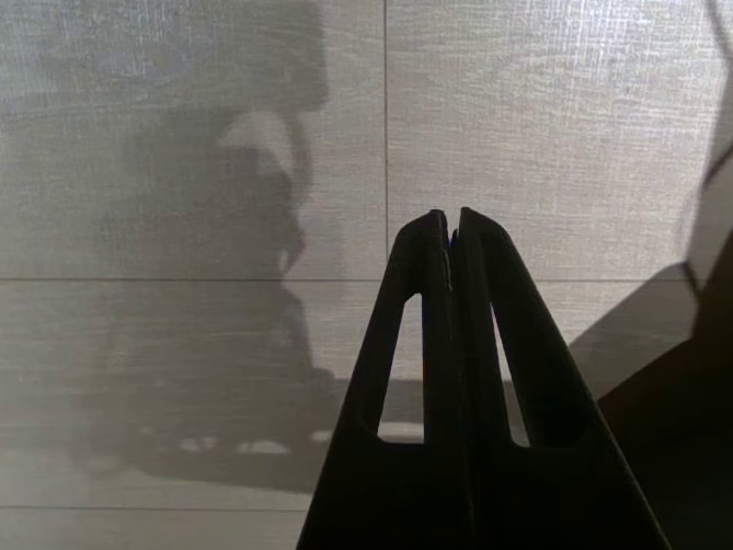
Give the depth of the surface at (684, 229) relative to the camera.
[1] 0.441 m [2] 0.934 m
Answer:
[1]
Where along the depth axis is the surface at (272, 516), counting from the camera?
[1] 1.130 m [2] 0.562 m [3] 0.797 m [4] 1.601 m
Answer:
[2]
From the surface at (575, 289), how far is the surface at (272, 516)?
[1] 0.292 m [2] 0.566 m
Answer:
[1]
